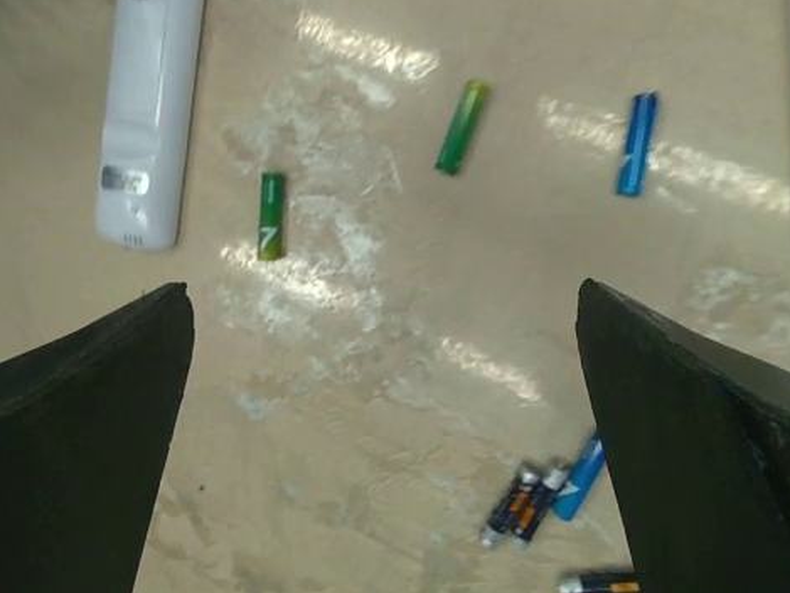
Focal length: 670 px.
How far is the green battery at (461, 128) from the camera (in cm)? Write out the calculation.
Actual size ≈ 4.3 cm
Edge pixels: (444, 173), (480, 82)
Size in the image = √((480 - 444)² + (173 - 82)²) = 98 px
Distance from the camera = focal length · actual size / size in the image = 670 · 4.3 / 98 = 29.4 cm
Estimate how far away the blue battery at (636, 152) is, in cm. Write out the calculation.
Actual size ≈ 4.3 cm
Edge pixels: (628, 196), (647, 94)
Size in the image = √((647 - 628)² + (196 - 94)²) = 104 px
Distance from the camera = focal length · actual size / size in the image = 670 · 4.3 / 104 = 27.7 cm
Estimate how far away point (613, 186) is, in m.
0.286
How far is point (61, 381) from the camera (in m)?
0.090
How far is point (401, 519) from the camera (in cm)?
31.8
